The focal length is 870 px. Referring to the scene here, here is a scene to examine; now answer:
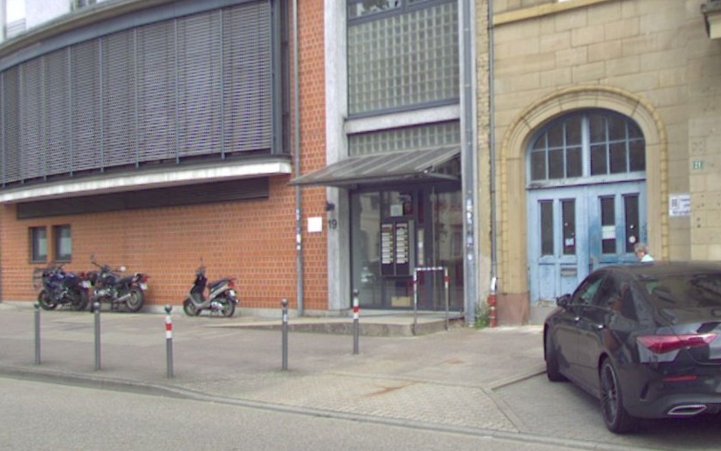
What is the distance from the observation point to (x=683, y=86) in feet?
44.4

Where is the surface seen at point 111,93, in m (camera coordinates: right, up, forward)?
(-6.08, 3.15, 21.61)

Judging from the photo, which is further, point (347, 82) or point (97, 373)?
point (347, 82)

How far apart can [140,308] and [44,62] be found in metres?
6.98

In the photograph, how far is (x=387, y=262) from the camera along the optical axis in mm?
17467

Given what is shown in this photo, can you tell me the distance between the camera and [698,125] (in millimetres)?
12987

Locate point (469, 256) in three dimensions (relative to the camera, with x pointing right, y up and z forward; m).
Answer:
(2.32, -0.65, 18.44)

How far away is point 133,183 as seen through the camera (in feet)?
71.5

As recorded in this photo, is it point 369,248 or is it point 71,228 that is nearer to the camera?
point 369,248

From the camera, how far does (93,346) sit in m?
14.5

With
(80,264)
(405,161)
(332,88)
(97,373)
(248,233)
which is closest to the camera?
(97,373)

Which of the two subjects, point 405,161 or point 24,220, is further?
point 24,220

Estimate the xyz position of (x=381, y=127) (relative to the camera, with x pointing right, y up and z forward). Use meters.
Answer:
(0.46, 1.95, 17.86)

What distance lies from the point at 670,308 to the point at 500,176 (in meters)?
8.78

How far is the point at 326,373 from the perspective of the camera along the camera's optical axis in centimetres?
1068

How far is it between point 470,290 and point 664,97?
4.70 metres

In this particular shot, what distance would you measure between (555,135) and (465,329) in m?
4.58

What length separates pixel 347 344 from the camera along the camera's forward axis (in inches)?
520

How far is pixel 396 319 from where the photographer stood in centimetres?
1463

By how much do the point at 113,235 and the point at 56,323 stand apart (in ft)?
15.7

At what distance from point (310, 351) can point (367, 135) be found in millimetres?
6728

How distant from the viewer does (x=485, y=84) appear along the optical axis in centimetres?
1591

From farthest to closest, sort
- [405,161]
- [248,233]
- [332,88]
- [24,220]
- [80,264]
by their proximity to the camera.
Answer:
1. [24,220]
2. [80,264]
3. [248,233]
4. [332,88]
5. [405,161]
